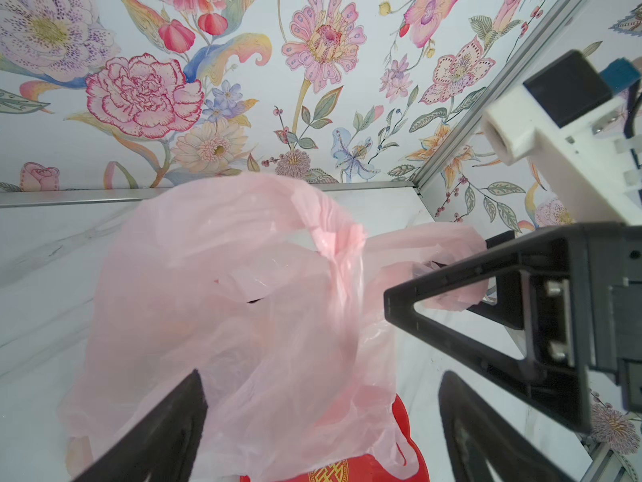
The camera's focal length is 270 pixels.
Query: the camera and pixel (x=33, y=270) more than 7 inches apart?
Result: yes
Query: Seen from the camera, which is farther off, pixel (x=27, y=311) or pixel (x=53, y=212)?
Result: pixel (x=53, y=212)
Query: Where along the depth axis is pixel (x=532, y=132), counting from the camera? In inches, please.
Result: 5.3
Query: In this picture, how far from the camera is pixel (x=112, y=222)? In inches, please.
Result: 17.9
Query: Which is farther from the spot the photo was taken from, pixel (x=590, y=161) or pixel (x=319, y=122)?
Result: pixel (x=319, y=122)
